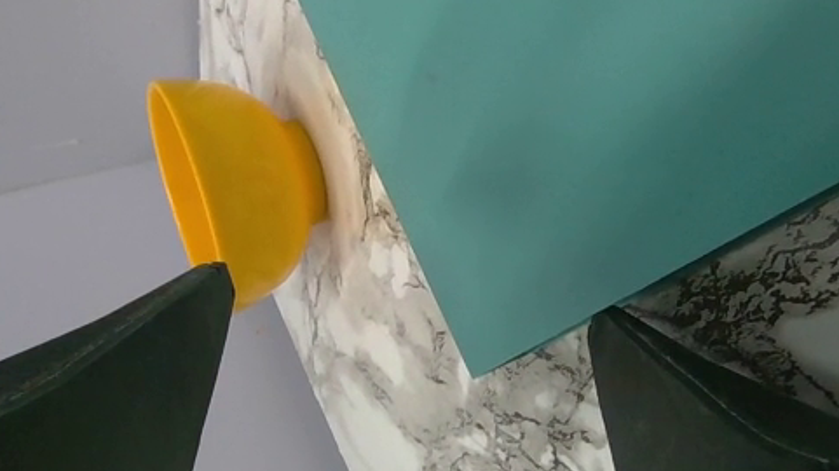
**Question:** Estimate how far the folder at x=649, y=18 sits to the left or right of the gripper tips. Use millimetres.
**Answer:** Around 45 millimetres right.

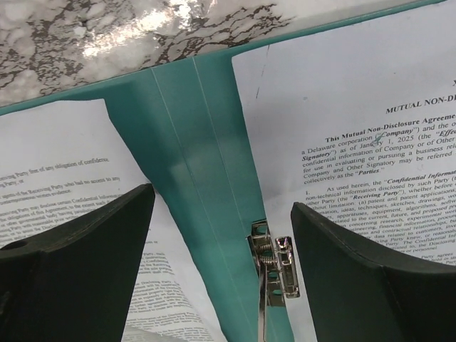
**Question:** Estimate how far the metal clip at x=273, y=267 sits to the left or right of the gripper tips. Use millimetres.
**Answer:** Around 38 millimetres right.

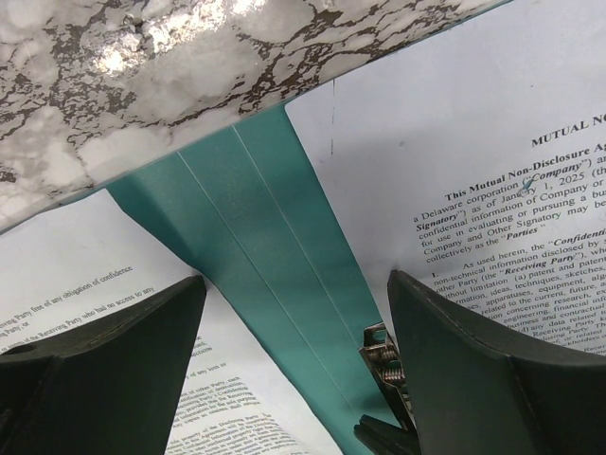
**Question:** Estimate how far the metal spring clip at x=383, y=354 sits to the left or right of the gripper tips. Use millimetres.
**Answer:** Around 44 millimetres right.

